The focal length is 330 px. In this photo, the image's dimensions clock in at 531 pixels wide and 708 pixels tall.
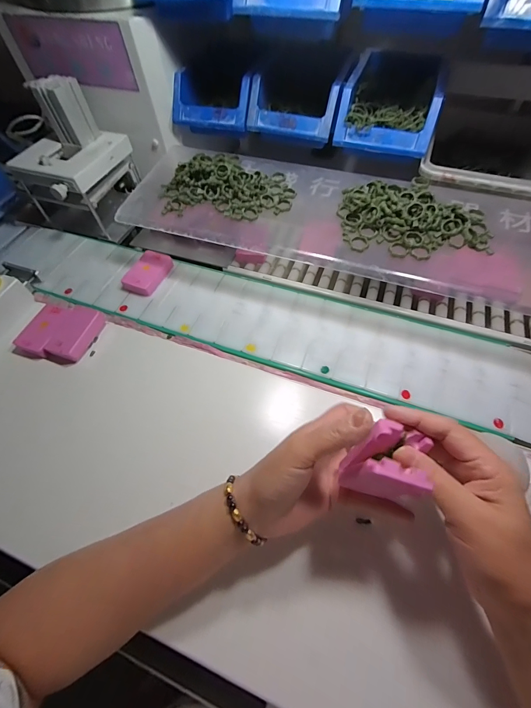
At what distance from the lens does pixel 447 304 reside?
0.435m

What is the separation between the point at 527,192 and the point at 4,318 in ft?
2.217

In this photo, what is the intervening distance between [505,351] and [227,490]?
0.353 meters

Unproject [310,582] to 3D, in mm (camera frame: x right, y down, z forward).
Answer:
(40, 194, 303)

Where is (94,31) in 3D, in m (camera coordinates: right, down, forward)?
(-0.227, -0.431, 0.403)

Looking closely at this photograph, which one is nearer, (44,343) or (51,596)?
(51,596)

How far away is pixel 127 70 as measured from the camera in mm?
429

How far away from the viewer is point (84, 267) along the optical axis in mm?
488

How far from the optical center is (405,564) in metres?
0.302

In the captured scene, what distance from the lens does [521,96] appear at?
1.424 ft

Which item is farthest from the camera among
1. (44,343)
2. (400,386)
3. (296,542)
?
(44,343)

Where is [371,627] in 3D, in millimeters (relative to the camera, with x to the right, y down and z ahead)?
(85, 215, 282)

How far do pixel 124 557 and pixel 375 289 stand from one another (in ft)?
1.339

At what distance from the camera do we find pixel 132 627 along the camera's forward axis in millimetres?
270

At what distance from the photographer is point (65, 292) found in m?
0.468

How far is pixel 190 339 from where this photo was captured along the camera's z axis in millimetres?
425

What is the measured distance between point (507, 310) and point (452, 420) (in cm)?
28.7

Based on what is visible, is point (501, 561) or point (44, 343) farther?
point (44, 343)

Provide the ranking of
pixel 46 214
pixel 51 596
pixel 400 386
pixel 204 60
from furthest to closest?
pixel 46 214, pixel 204 60, pixel 400 386, pixel 51 596

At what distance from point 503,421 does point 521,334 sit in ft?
0.448

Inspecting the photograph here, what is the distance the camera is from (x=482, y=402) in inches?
14.12

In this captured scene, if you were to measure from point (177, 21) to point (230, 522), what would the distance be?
61.0 cm

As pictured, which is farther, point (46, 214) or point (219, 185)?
point (46, 214)
